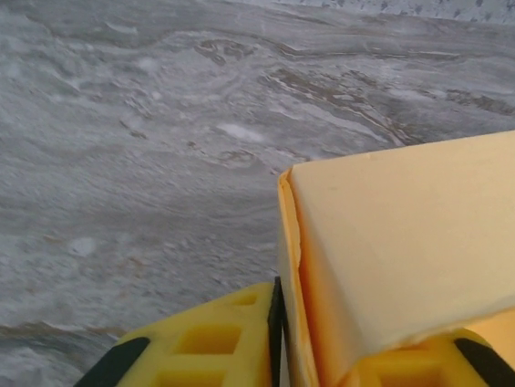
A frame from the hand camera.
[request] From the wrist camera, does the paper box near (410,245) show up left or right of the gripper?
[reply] Right
